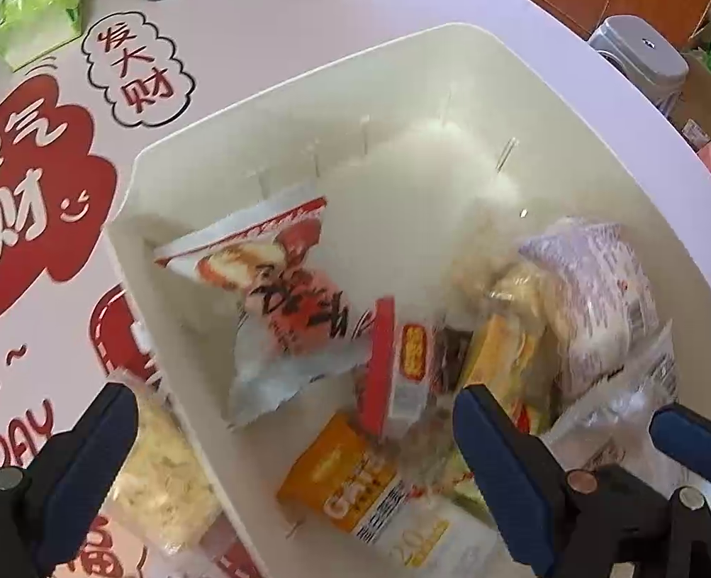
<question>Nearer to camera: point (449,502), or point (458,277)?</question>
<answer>point (449,502)</answer>
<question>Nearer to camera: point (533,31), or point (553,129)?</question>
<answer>point (553,129)</answer>
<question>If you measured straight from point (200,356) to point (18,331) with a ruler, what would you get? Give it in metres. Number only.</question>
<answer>0.155</answer>
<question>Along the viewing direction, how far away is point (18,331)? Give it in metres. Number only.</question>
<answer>0.233</answer>
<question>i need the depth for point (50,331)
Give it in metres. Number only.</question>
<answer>0.236</answer>
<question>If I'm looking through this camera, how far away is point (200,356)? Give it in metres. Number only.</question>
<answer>0.206</answer>
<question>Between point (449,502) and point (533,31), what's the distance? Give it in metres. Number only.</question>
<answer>0.421</answer>
